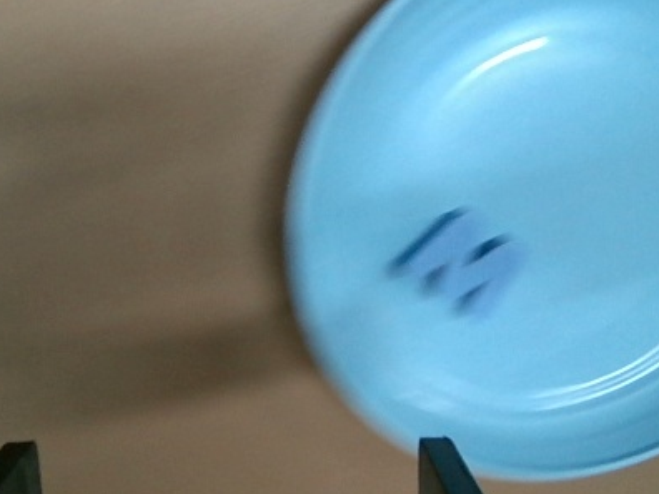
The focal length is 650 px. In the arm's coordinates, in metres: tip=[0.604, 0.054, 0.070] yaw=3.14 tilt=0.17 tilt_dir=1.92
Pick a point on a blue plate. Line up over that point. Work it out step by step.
Blue plate: at (545, 198)
Spot straight below the gripper: (229, 321)
Gap right in the image ≈ 0.113 m
Gap up in the image ≈ 0.044 m
Image right, in the arm's axes = (cos(yaw), sin(yaw)) = (cos(3.14), sin(3.14)) = (-1.000, 0.002)
Image up, in the arm's axes = (-sin(yaw), cos(yaw)) = (-0.002, -1.000)
Move = gap right × image right + gap up × image up = 0.113 × (-1.000, 0.002) + 0.044 × (-0.002, -1.000) = (-0.113, -0.044) m
Goal = tip + move = (0.604, 0.054) + (-0.113, -0.044) = (0.491, 0.010) m
Length of the move = √((-0.113)² + (-0.044)²) = 0.121 m
Lined up to begin with (within 0.02 m)? 0.121 ≥ 0.02, so no
